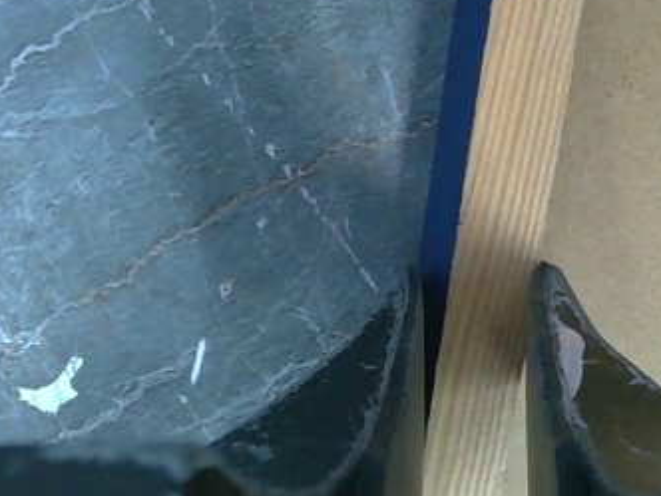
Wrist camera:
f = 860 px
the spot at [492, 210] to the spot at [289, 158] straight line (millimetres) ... 36
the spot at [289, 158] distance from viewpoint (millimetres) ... 147
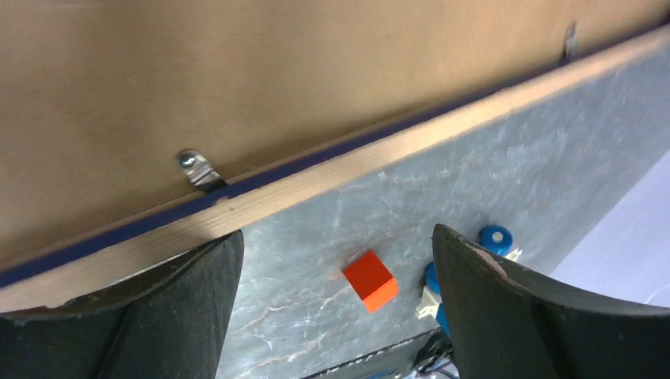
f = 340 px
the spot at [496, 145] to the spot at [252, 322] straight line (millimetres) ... 194
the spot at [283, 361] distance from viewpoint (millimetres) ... 258
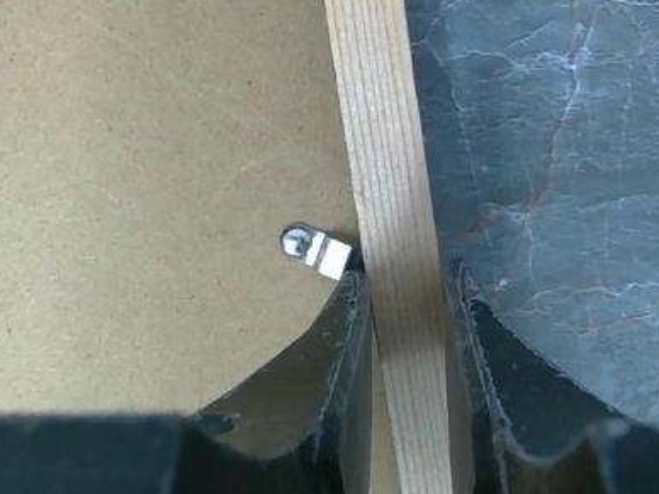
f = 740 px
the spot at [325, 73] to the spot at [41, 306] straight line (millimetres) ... 76
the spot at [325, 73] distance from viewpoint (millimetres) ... 151
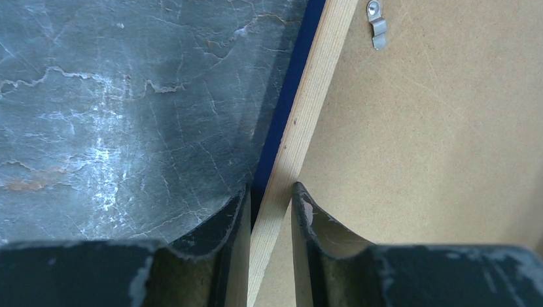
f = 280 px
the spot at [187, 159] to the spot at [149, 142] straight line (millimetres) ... 19
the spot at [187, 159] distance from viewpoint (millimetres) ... 136
